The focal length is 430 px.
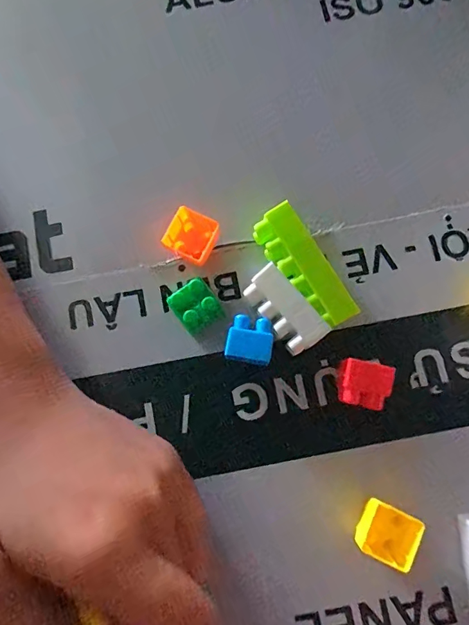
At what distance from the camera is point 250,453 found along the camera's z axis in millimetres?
194

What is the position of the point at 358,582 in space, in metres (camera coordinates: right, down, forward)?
(0.053, 0.115, 0.183)

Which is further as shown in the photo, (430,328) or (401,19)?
(401,19)

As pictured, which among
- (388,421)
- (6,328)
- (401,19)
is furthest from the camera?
(401,19)

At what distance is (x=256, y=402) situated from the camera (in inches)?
7.79

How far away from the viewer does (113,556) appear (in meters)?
0.13

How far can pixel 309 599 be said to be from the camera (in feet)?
0.60

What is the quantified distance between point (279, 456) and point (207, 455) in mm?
32

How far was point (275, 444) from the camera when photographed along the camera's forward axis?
0.637ft

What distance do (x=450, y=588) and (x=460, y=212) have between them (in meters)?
0.17

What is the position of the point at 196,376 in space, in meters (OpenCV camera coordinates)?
(-0.018, 0.030, 0.200)

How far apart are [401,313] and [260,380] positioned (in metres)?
0.07

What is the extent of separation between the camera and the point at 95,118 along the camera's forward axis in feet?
1.65

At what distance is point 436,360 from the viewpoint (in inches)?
7.85

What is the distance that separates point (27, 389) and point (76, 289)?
62 millimetres

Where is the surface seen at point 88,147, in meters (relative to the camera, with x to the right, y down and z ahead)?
(-0.183, -0.207, 0.539)

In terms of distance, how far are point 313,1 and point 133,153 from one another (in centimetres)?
37.9

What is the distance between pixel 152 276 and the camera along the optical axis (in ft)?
0.68

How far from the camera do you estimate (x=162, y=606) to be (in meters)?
0.13

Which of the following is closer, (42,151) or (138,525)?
(138,525)

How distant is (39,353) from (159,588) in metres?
0.10

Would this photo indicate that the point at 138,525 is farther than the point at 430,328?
No

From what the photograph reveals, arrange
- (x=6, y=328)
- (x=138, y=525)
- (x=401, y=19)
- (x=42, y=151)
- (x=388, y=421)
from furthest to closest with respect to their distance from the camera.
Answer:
(x=42, y=151)
(x=401, y=19)
(x=388, y=421)
(x=6, y=328)
(x=138, y=525)
